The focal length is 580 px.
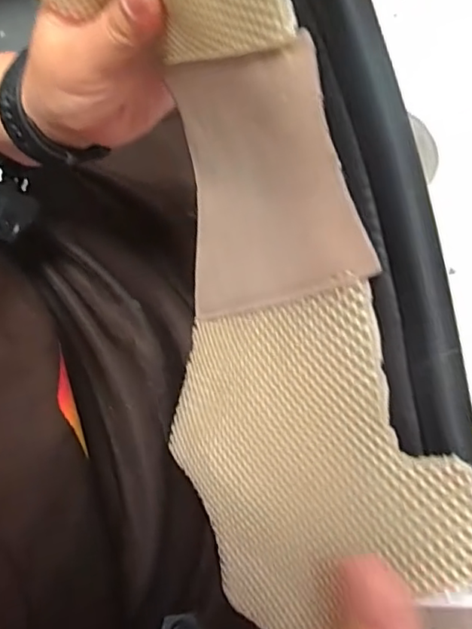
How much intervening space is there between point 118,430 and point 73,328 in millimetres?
69

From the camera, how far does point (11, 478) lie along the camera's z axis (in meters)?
0.248

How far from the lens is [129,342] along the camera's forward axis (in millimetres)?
372

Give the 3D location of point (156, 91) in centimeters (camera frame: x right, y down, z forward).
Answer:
(-3.8, -10.2, 25.5)

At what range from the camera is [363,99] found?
15.4cm

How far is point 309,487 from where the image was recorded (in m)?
0.224

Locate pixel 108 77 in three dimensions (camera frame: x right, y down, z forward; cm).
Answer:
(-5.4, -9.8, 22.5)

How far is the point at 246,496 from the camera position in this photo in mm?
247

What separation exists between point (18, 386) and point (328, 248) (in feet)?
0.545

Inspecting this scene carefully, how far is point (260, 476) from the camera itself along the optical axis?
0.243 meters

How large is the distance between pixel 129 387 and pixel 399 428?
220 millimetres

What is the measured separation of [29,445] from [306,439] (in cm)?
12.5

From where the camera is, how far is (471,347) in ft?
1.091

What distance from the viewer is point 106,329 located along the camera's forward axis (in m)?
0.367

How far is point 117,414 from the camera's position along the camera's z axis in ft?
1.172

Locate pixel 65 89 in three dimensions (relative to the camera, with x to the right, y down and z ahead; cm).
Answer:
(-7.4, -9.5, 23.0)

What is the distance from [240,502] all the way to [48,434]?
0.093 m
